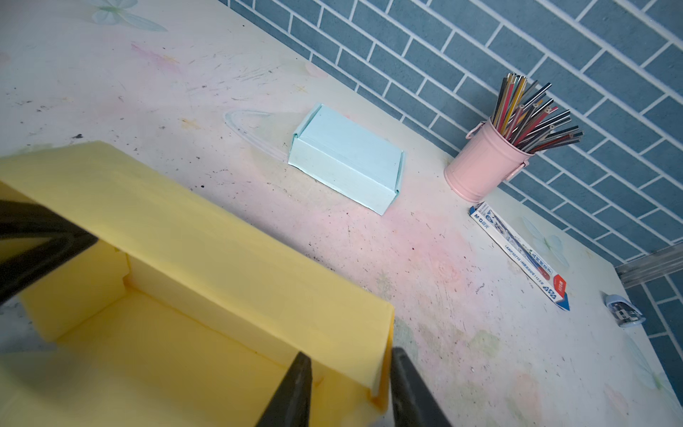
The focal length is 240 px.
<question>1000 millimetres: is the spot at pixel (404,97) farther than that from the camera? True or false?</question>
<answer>False</answer>
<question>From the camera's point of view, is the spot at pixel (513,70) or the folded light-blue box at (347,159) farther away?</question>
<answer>spot at pixel (513,70)</answer>
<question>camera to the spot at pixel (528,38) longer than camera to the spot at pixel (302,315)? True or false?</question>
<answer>True</answer>
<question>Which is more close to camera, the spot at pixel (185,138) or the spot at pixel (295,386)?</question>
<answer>spot at pixel (295,386)</answer>
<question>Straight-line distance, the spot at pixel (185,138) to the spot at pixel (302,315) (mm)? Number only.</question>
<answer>298</answer>
